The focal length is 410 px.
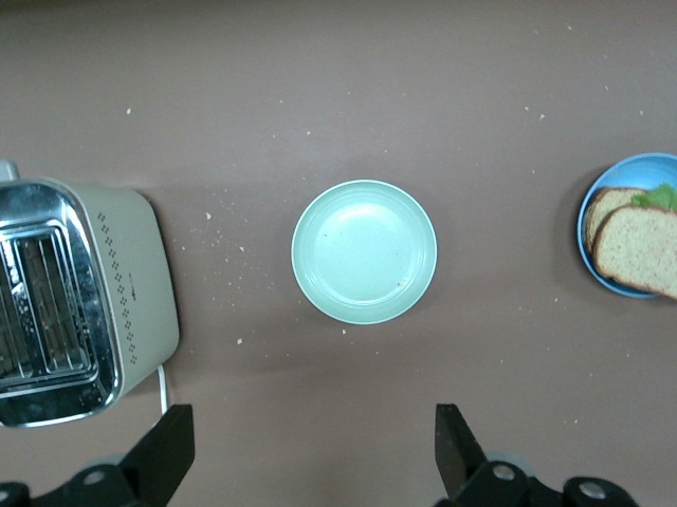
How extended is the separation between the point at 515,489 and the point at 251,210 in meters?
0.519

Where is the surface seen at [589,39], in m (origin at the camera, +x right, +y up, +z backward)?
(0.337, 0.298, -0.553)

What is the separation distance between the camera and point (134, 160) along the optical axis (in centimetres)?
56.4

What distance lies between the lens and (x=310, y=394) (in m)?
0.601

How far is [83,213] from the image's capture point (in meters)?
0.402

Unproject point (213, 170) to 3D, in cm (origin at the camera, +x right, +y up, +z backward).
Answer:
(-17.9, 12.1, -56.7)

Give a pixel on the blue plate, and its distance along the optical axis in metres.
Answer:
(640, 174), 0.567 metres

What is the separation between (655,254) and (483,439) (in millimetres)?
351

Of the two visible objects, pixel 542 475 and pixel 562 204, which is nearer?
pixel 562 204

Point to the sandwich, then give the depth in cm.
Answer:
(640, 247), 53.5 cm

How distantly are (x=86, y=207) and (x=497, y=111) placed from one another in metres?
0.519

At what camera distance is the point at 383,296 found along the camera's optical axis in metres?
0.582

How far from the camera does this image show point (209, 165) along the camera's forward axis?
566mm

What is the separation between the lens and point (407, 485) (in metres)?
0.617

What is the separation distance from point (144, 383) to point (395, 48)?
594 mm

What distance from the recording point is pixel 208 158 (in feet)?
1.854

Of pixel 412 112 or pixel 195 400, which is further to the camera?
pixel 195 400

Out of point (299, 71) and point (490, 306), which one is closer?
point (299, 71)

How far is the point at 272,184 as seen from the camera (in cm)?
57.0
